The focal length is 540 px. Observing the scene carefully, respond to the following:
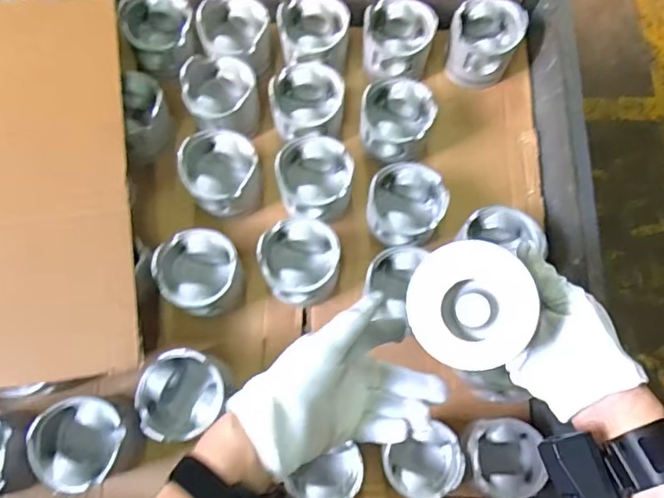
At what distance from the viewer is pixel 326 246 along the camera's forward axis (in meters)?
0.651

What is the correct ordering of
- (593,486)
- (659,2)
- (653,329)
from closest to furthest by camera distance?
(593,486)
(653,329)
(659,2)

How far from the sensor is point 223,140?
2.203 ft

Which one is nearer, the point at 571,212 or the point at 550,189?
the point at 571,212

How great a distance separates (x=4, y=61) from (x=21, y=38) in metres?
0.035

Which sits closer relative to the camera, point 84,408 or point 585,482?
point 585,482

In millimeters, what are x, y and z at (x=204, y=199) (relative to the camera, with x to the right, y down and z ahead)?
(-156, -60, 657)

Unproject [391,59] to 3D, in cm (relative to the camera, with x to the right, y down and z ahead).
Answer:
(7.9, -25.3, 72.3)

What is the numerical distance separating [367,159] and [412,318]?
37.9 cm

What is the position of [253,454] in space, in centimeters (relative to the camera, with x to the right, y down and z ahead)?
(-5.1, 13.3, 35.0)

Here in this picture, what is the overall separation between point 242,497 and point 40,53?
1.909 ft

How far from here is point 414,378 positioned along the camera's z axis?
0.422 meters

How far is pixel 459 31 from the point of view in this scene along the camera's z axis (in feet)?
2.329

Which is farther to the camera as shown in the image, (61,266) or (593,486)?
(61,266)

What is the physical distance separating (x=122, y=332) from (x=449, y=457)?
42.2cm

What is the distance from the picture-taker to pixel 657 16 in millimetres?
1471

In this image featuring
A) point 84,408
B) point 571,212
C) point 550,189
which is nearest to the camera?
point 84,408

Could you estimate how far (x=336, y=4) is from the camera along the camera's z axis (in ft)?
2.362

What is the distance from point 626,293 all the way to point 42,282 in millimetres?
1199

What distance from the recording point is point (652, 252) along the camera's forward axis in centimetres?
131.1

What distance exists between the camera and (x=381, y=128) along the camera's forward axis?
0.678 meters

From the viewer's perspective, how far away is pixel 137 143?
2.289ft

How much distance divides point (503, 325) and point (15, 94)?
1.994 feet
